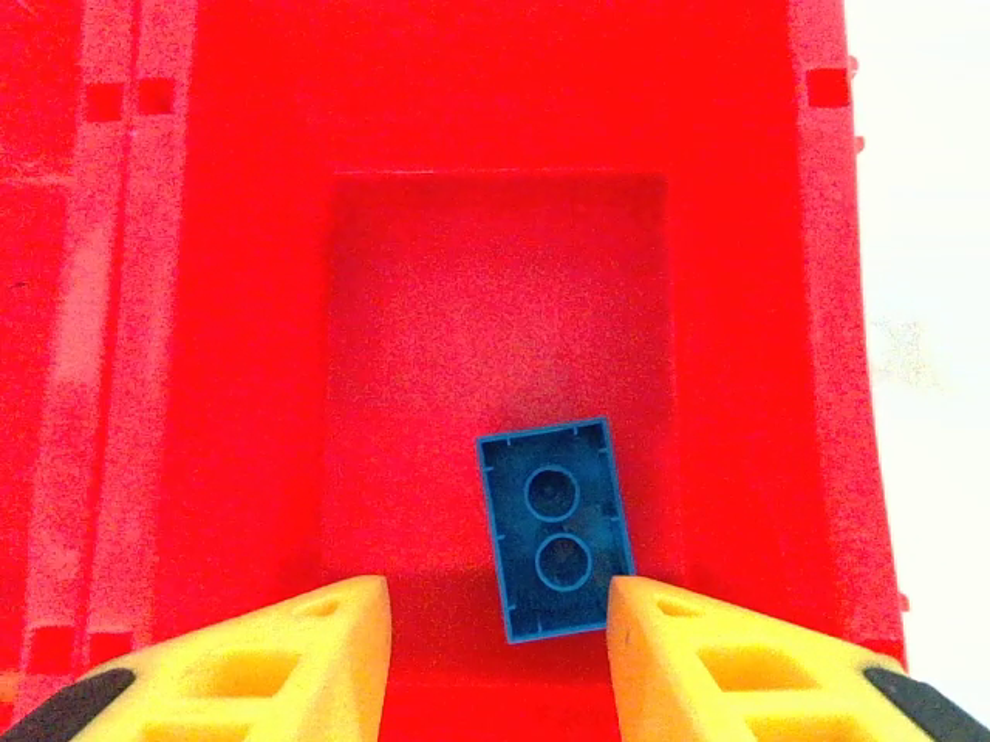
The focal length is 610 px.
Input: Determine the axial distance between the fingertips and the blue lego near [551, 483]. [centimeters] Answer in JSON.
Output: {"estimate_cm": 5.3}
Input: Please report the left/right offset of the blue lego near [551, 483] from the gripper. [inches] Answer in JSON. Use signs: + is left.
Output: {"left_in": -0.5}
